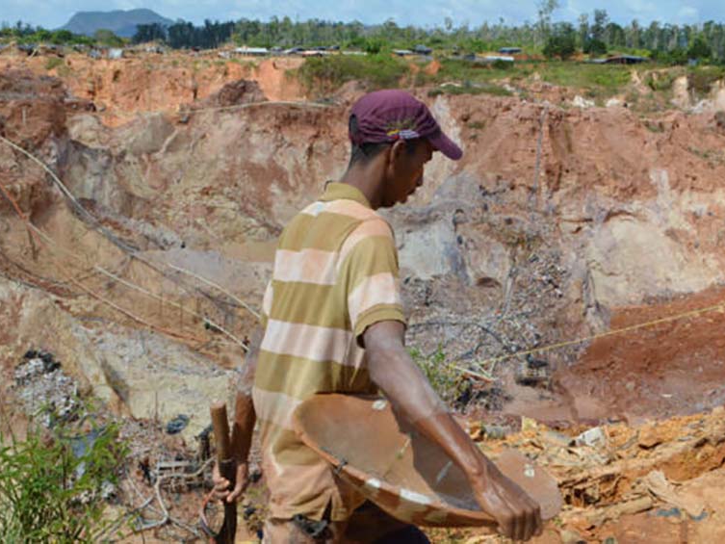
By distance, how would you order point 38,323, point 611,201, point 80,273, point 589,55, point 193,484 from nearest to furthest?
1. point 193,484
2. point 38,323
3. point 80,273
4. point 611,201
5. point 589,55

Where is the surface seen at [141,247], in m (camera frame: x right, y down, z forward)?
(-3.38, -0.37, 12.09)

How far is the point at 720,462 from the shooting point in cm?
585

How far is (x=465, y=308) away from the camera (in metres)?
10.7

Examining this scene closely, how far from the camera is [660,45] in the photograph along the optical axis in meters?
63.2

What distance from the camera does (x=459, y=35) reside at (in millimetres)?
70292

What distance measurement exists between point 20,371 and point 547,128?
9.65 m

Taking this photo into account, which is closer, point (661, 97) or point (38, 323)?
point (38, 323)

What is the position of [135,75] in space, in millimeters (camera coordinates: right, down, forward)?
(-7596, -6564, 26445)

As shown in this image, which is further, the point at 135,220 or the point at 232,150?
the point at 232,150

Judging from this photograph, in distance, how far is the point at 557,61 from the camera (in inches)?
1510

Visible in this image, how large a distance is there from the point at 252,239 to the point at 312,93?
10.7 meters

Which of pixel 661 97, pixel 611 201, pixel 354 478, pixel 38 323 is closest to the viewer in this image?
pixel 354 478

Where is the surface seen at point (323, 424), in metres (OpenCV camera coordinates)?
(-0.10, 0.38, 1.98)

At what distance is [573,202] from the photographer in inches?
524

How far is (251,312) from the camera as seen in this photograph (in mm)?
10117

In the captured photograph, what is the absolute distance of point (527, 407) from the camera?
8826 mm

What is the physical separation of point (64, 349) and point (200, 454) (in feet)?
6.78

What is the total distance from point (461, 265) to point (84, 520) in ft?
30.9

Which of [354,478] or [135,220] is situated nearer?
[354,478]

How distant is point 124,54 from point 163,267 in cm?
2677

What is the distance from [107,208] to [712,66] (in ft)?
82.3

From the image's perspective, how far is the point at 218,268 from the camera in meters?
11.3
